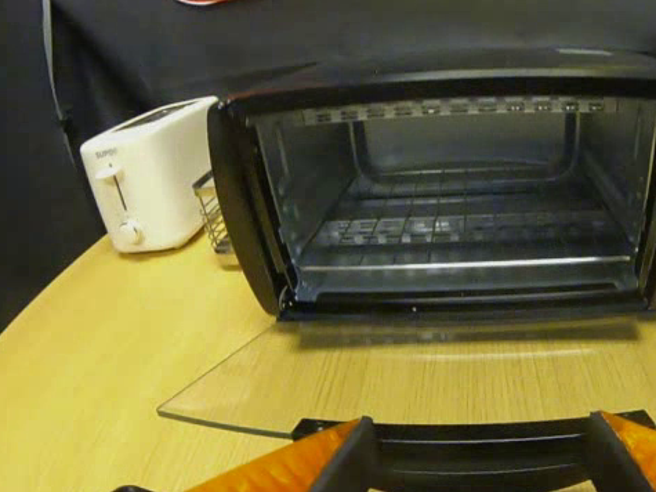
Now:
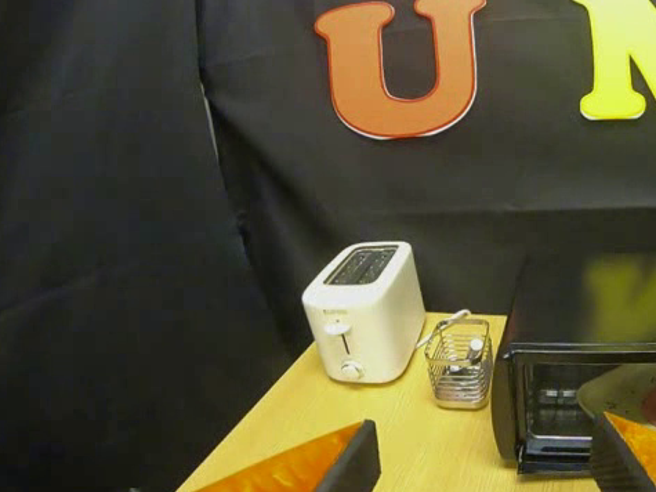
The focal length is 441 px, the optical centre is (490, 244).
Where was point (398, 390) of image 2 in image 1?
[183, 259]
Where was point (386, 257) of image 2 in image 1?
[182, 107]
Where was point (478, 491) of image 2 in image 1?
[242, 366]
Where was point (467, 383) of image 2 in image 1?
hidden
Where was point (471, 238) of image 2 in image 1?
hidden
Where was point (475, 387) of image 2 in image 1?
hidden
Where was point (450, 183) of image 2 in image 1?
[270, 42]
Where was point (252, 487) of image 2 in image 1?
on the gripper
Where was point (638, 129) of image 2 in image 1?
out of view
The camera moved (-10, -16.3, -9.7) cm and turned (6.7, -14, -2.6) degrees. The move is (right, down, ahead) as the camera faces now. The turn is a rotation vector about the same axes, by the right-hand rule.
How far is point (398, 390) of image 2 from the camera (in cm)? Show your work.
Same point in image 1: (183, 259)
Lens distortion: too large to triangulate
Depth ≈ 53.7 cm
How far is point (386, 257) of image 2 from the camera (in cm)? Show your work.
Same point in image 1: (182, 107)
Lens distortion: too large to triangulate
Depth ≈ 61.0 cm
